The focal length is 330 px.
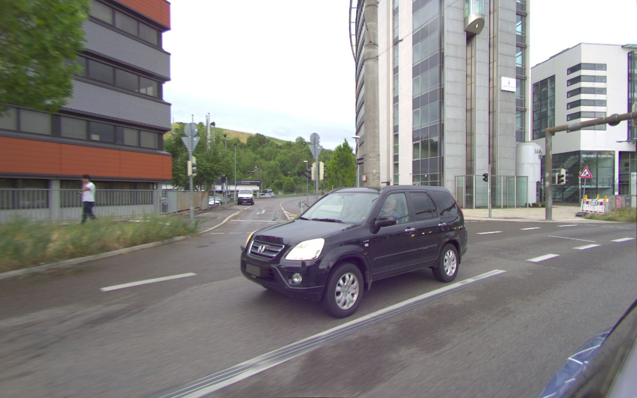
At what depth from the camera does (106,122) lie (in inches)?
890

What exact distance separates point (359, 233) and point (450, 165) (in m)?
29.9

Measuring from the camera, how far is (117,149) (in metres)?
22.9

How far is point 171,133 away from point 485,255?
27.1 metres

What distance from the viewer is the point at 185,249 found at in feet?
29.8

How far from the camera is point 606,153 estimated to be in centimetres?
4958

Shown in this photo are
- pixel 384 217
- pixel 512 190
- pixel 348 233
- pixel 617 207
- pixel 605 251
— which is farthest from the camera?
pixel 512 190

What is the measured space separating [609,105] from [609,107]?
0.37m

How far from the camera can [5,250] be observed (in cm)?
620

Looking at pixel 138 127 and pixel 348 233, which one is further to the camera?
pixel 138 127

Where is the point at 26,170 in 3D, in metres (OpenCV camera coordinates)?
(-16.16, -1.30, 18.46)

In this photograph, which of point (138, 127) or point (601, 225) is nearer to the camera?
point (601, 225)

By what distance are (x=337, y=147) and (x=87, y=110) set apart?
2919 centimetres

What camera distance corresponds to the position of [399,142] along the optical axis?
128ft

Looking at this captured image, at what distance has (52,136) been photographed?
19.9m

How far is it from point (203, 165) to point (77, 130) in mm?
9202

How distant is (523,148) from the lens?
118ft

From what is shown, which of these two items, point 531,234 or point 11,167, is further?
point 11,167

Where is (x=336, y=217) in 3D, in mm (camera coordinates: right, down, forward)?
(340, 320, 4986)

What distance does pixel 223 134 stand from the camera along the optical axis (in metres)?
46.8

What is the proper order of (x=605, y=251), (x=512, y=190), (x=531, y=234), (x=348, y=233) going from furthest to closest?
(x=512, y=190) → (x=531, y=234) → (x=605, y=251) → (x=348, y=233)

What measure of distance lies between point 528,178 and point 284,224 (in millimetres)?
38900

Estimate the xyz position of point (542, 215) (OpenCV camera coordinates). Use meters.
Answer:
(15.50, 1.29, 22.35)
